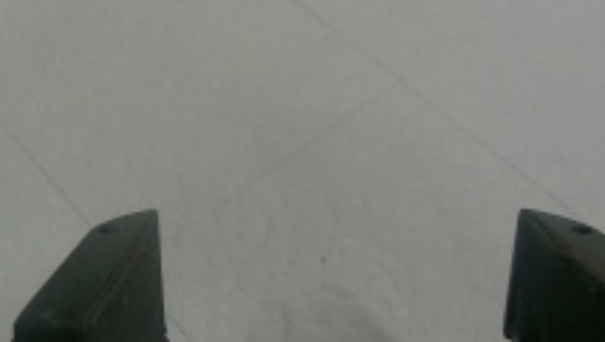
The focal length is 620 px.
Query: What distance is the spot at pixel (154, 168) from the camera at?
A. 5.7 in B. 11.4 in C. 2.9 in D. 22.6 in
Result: A
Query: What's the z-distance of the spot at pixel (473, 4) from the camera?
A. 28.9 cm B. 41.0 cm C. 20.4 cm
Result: C
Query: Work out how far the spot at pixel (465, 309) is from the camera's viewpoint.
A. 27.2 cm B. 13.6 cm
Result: B
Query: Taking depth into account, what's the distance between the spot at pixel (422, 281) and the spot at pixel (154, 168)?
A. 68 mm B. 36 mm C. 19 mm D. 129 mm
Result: A
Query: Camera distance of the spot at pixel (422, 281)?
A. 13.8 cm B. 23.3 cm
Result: A
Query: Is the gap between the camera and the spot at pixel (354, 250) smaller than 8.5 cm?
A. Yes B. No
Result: B
